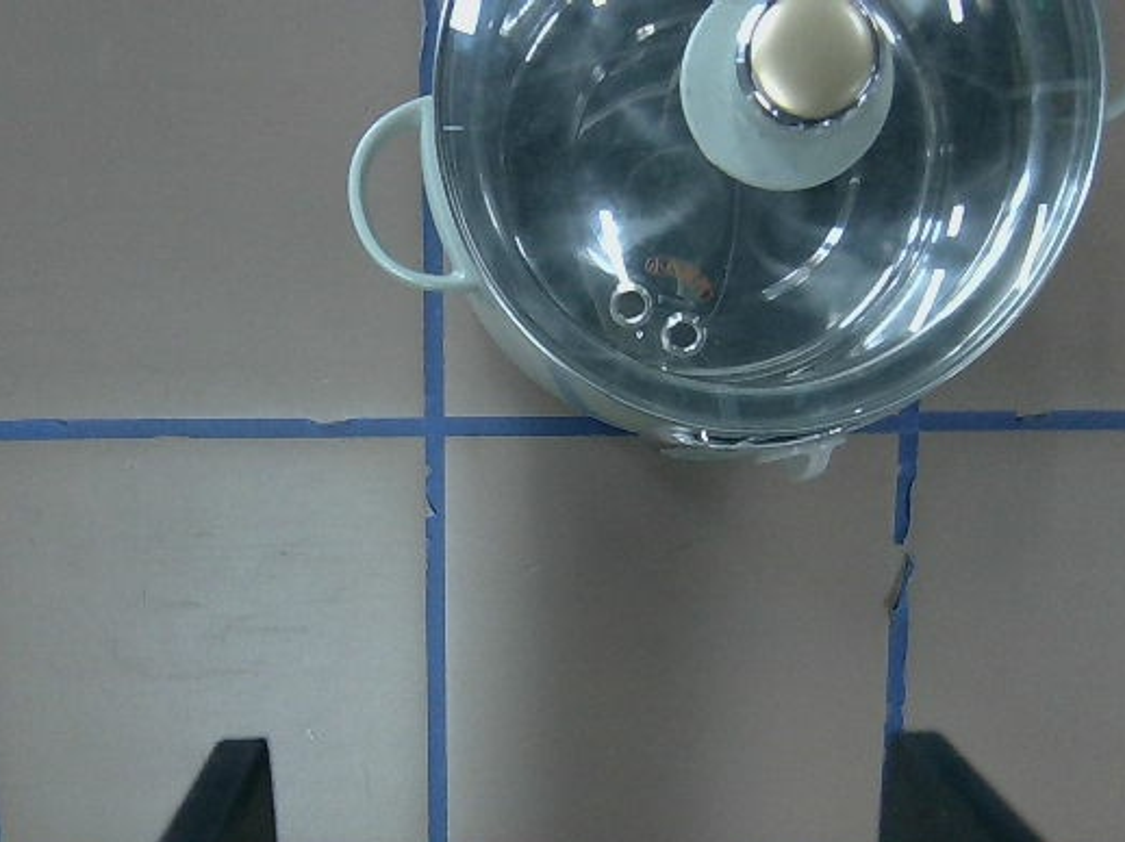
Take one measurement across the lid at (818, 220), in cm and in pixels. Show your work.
Real span ≈ 22.2 cm
Edge pixels: (457, 220), (1073, 220)
Span in pixels = 1073 - 457 = 616 px
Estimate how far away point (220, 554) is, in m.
0.521
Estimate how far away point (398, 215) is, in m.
0.500
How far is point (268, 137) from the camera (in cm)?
49.5
